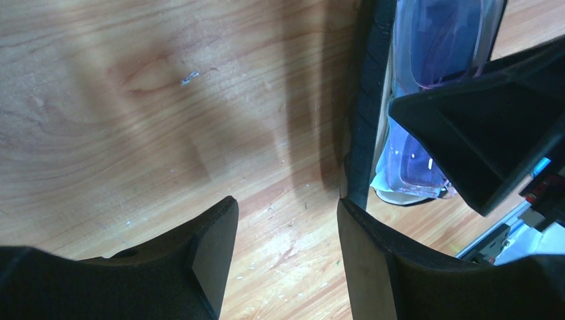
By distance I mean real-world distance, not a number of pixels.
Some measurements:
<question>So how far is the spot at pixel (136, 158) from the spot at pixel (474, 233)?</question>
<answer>44.9 cm</answer>
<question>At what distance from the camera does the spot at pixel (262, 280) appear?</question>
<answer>Maybe 22.1 cm.</answer>
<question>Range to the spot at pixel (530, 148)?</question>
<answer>About 11.4 cm from the camera.</answer>
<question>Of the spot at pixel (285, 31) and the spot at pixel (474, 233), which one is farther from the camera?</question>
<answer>It would be the spot at pixel (474, 233).</answer>
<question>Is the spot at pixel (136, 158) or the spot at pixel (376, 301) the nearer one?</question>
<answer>The closer one is the spot at pixel (376, 301).</answer>
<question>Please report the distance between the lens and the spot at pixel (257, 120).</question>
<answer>I'd say 15.9 cm.</answer>
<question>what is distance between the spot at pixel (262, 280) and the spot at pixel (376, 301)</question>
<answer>Roughly 15.4 cm.</answer>
